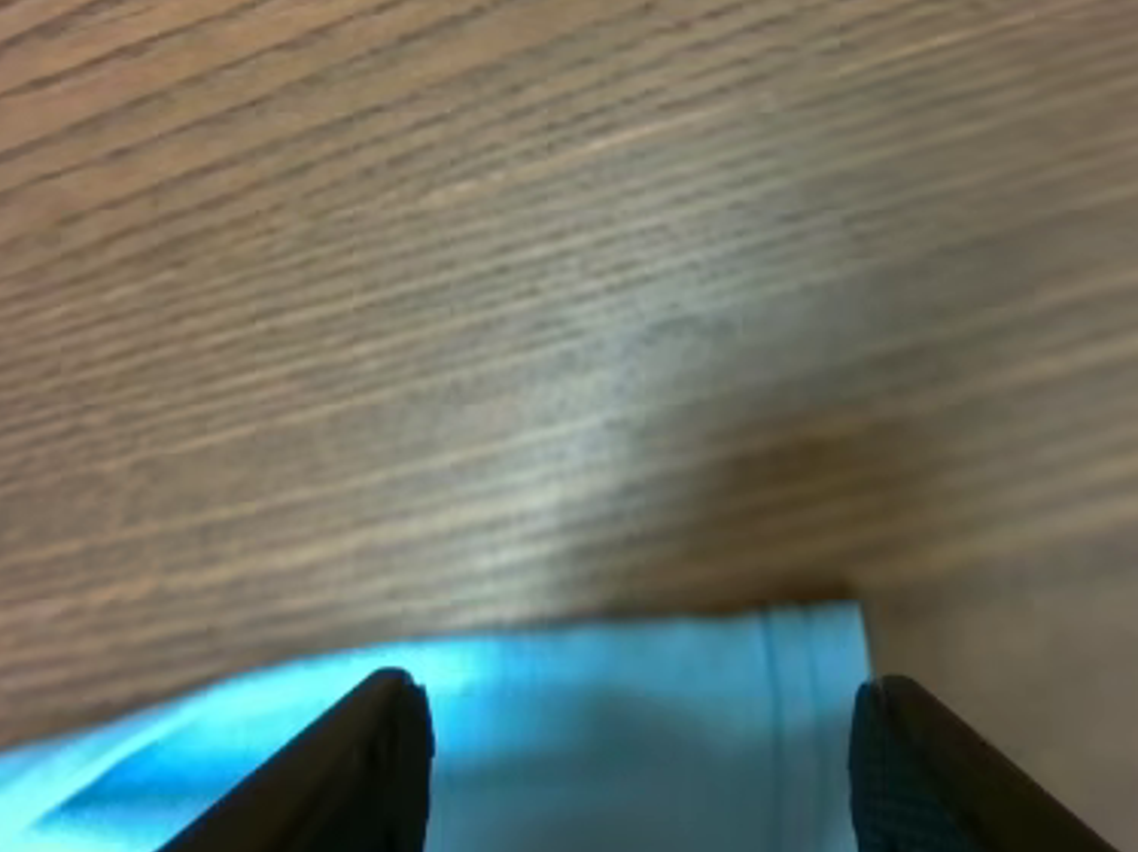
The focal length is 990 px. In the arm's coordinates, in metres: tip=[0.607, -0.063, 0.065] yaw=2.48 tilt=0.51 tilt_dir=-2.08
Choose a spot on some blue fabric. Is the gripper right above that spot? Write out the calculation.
Blue fabric: at (640, 737)
Spot straight below the gripper: (670, 604)
Gap right in the image ≈ -0.005 m
Gap up in the image ≈ -0.021 m
Image right, in the arm's axes = (cos(yaw), sin(yaw)) = (cos(2.48), sin(2.48)) = (-0.789, 0.614)
Image up, in the arm's axes = (-sin(yaw), cos(yaw)) = (-0.614, -0.789)
Move = gap right × image right + gap up × image up = -0.005 × (-0.789, 0.614) + (-0.021) × (-0.614, -0.789) = (0.017, 0.013) m
Goal = tip + move = (0.607, -0.063) + (0.017, 0.013) = (0.624, -0.050) m
Distance to move = √(0.017² + 0.013²) = 0.021 m
Lined up (within 0.02 m)? 0.021 ≥ 0.02, so no
